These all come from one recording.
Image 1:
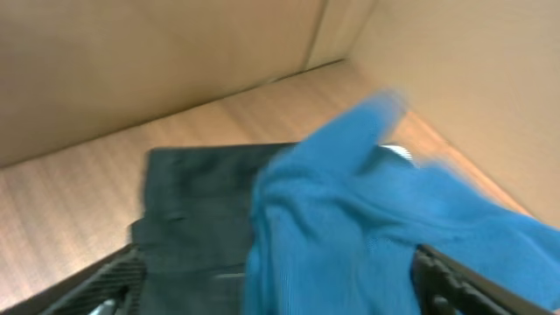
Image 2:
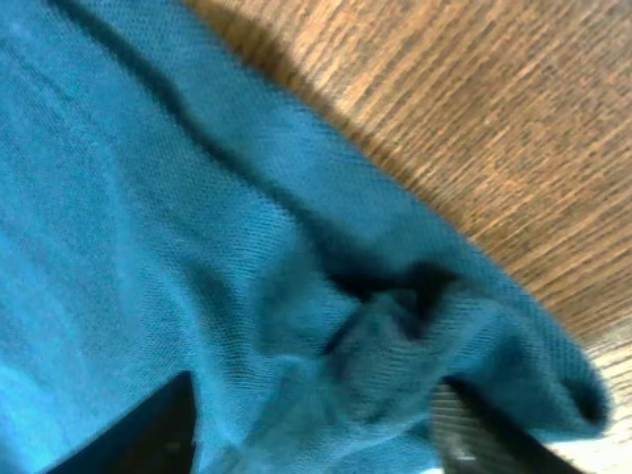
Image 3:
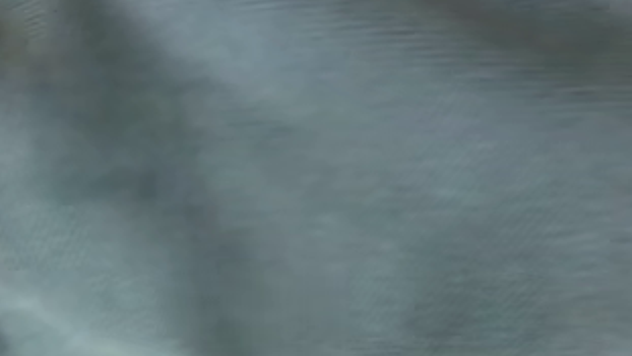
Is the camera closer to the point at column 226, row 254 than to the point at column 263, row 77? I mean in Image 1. Yes
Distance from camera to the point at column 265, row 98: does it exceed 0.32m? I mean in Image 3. No
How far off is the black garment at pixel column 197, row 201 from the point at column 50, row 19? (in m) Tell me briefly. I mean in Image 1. About 0.200m apart.
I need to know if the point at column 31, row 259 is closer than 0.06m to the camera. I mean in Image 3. No
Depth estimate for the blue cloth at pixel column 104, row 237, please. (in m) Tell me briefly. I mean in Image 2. The depth is 0.105m.
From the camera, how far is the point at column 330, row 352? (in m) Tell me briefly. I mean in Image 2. That's 0.090m.
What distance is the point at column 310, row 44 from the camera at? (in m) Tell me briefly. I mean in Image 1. Maybe 0.447m.
